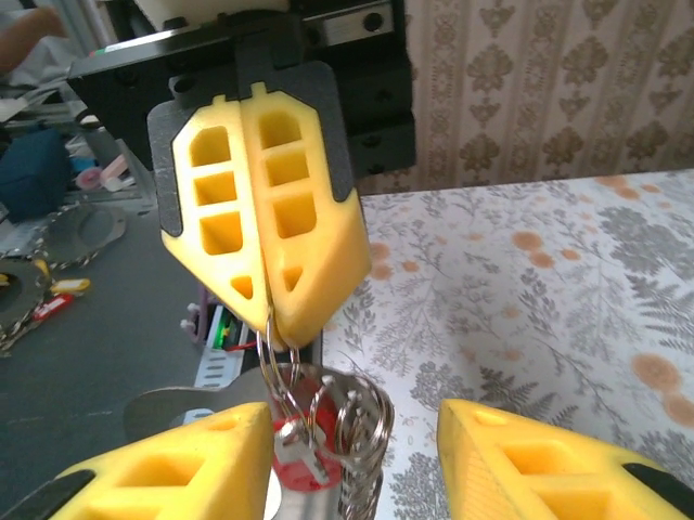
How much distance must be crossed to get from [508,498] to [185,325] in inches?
18.46

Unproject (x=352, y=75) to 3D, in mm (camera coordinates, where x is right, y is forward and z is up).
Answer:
(1, 139, 61)

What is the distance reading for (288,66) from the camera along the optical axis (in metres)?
0.112

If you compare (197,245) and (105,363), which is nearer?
(197,245)

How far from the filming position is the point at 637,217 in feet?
1.907

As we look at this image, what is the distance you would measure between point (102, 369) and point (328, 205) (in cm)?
45.4

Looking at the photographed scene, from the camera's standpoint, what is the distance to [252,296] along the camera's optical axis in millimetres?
106

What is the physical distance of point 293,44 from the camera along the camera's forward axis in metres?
0.114

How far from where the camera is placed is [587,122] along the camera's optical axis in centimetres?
68.8

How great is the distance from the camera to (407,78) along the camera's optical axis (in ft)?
0.464

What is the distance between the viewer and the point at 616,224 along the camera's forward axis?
22.54 inches

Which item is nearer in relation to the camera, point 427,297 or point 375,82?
point 375,82

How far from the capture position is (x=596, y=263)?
518 millimetres

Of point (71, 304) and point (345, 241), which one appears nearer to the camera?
point (345, 241)

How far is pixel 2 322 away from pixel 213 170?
0.549 metres

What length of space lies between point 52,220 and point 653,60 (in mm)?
965

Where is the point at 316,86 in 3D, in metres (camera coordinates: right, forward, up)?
(-0.009, 0.110, 0.045)
